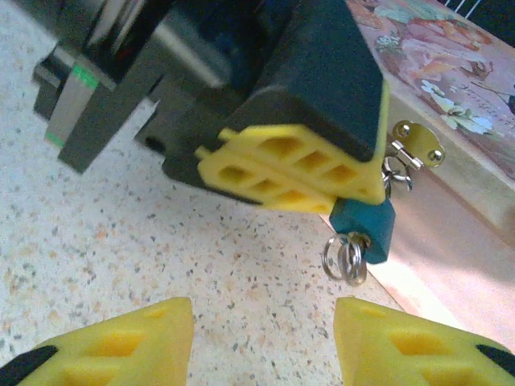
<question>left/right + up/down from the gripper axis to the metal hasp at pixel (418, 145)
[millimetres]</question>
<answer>right 62 millimetres, up 35 millimetres</answer>
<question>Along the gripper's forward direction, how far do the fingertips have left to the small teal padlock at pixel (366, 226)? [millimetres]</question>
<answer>19 millimetres</answer>
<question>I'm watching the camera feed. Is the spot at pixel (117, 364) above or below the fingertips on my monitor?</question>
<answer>below</answer>
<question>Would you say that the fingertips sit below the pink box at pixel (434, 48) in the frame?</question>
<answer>yes</answer>
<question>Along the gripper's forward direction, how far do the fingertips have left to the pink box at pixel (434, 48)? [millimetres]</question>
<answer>126 millimetres</answer>
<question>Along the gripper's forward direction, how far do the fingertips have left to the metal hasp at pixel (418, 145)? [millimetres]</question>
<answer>53 millimetres</answer>
